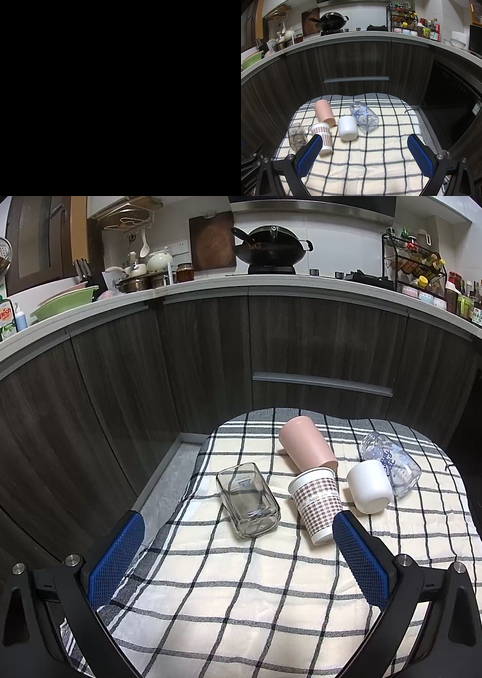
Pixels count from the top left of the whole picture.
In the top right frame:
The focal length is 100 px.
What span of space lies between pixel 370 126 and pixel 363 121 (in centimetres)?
3.2

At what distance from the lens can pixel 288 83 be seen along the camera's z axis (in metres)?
0.84

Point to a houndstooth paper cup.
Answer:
[323,137]

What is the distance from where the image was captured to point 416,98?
1.00m

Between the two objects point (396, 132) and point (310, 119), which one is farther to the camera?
point (310, 119)

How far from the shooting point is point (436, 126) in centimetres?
70.4

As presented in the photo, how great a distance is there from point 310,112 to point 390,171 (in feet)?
1.43

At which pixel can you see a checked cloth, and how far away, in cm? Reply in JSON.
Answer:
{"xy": [372, 165], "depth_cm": 25.2}

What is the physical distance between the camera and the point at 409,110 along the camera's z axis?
0.44 meters

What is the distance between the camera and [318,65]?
2.651 ft

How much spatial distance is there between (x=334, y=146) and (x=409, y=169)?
0.842 feet

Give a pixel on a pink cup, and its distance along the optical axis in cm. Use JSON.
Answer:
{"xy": [324, 113], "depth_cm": 36.5}

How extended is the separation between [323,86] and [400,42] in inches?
31.13

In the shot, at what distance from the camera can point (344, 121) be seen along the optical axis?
324 millimetres

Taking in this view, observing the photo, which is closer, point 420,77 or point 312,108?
point 312,108

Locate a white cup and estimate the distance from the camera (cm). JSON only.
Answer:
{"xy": [347, 127], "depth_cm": 30.8}

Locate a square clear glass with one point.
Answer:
(296, 137)

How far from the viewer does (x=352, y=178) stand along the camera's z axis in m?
0.22

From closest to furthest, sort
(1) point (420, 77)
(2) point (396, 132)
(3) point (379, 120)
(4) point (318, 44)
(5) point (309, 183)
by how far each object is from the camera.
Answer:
(5) point (309, 183) → (2) point (396, 132) → (3) point (379, 120) → (4) point (318, 44) → (1) point (420, 77)

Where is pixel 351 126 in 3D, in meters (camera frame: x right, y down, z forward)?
(-0.032, 0.089, 0.313)

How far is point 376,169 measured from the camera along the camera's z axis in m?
0.24

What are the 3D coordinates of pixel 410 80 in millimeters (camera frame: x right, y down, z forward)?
(463, -177, 880)
